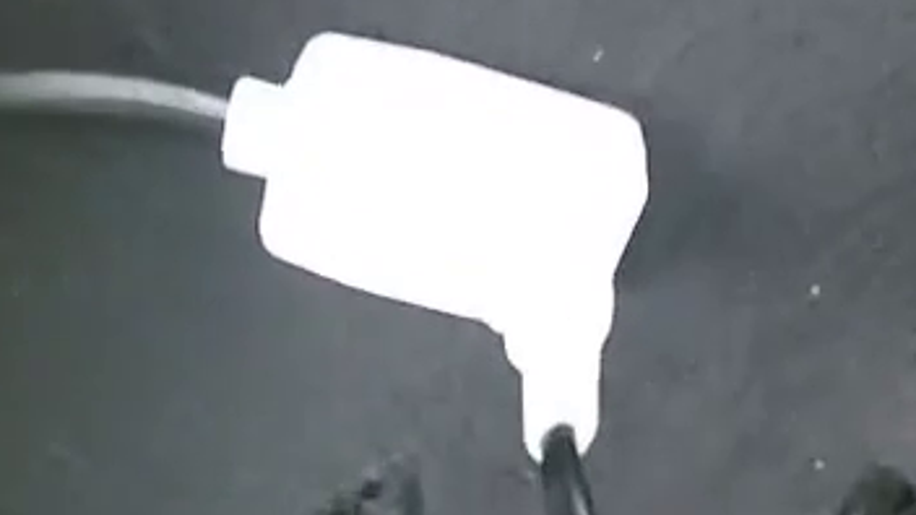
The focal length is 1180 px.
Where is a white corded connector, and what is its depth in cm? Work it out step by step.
Location: (438, 204)
Edges: (264, 187), (614, 295)
Size in the image = √((614 − 264)² + (295 − 187)²) = 366 px
Physical size ≈ 5.0 cm
Depth = focal length × physical size / size in the image = 1180 × 5.0 / 366 = 16.1 cm
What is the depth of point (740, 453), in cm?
20.3
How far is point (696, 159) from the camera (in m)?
0.17
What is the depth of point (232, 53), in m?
0.17
